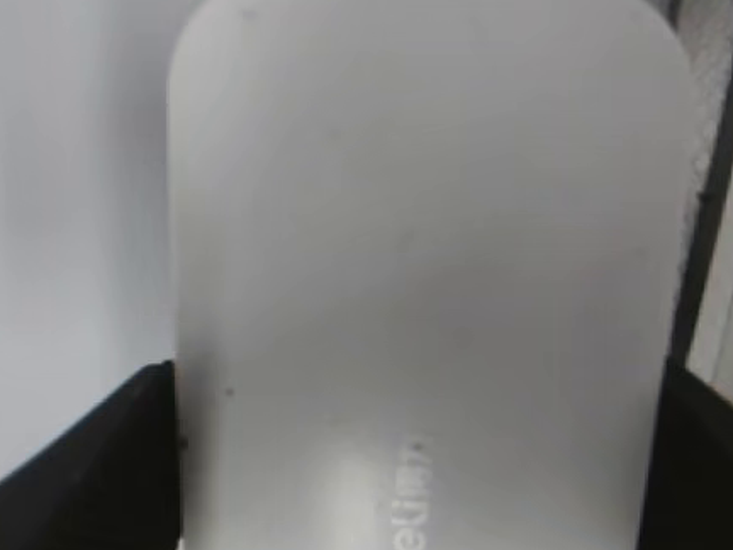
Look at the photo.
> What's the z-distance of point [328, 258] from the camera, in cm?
Approx. 9.6 cm
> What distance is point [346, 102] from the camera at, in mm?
Approx. 92 mm
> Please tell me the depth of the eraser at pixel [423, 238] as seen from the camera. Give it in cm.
Approx. 9.5 cm
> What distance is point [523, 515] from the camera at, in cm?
Approx. 10.4 cm
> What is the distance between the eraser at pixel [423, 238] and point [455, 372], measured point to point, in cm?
Approx. 1.7 cm
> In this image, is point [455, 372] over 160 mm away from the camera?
No
